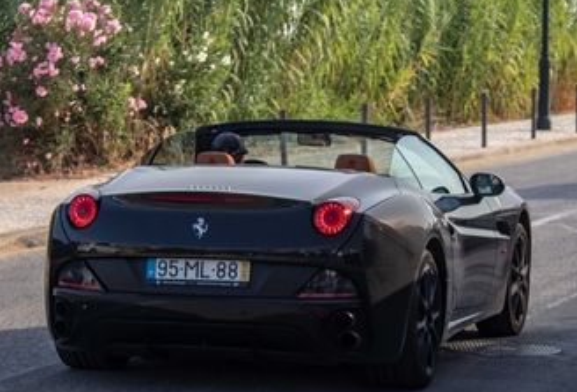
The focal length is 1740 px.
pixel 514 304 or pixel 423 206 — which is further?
pixel 514 304

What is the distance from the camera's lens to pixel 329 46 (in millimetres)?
27310

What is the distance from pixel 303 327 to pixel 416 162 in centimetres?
169

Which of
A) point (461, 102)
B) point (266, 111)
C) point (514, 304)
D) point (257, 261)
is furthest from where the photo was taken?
point (461, 102)

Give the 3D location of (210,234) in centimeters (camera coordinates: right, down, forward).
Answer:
(-36, 18, 796)

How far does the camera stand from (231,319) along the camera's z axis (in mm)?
7887

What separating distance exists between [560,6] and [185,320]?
33.7 meters

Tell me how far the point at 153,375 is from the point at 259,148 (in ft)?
4.47

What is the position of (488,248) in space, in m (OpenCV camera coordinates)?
(1.11, 0.29, 9.65)

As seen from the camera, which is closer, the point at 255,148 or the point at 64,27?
the point at 255,148

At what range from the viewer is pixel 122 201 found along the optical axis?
8.26 m

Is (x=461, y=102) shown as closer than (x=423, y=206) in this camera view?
No

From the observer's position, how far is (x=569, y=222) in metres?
17.5

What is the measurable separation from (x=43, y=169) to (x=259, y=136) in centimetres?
1335

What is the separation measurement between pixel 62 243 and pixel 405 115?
2634cm

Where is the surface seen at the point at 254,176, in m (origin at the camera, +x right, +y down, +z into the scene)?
(-0.16, -0.09, 8.34)

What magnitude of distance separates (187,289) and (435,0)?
26913mm

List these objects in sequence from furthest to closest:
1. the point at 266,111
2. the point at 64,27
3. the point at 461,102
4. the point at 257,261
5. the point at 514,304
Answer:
the point at 461,102
the point at 266,111
the point at 64,27
the point at 514,304
the point at 257,261

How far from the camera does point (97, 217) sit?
8238 mm

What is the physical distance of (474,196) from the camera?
9515mm

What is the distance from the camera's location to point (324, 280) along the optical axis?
25.9 feet

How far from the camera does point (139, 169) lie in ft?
29.0

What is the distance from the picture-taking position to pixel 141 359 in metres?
9.22
